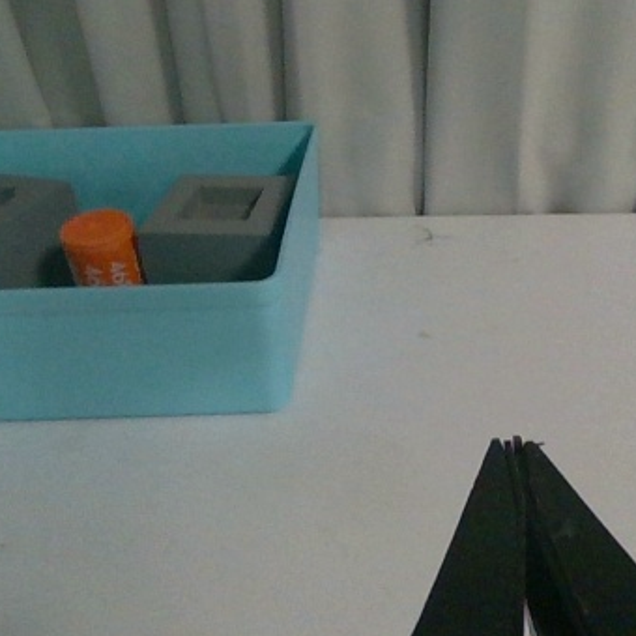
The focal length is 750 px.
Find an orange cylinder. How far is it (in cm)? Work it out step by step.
Pixel: (100, 234)
Edge pixels: (67, 255), (135, 243)
Size in the image = √((135 − 67)² + (255 − 243)²) = 69 px
Actual size ≈ 4.2 cm
Depth = focal length × actual size / size in the image = 750 × 4.2 / 69 = 45.7 cm
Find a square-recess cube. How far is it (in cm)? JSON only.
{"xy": [212, 229], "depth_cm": 49.0}
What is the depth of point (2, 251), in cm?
49.9
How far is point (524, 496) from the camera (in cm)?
8.5
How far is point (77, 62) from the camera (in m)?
0.61
